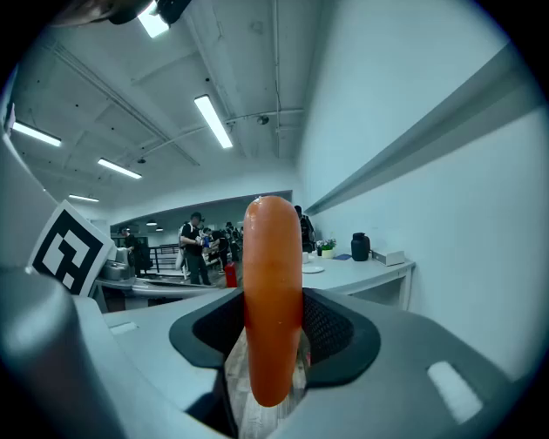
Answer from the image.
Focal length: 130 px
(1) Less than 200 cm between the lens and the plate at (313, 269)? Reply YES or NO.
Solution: YES
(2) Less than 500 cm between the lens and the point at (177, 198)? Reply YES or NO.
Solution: YES
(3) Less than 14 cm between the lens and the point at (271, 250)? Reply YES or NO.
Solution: YES
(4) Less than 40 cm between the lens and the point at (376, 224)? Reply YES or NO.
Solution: NO
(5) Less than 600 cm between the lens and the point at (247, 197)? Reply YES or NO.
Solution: YES
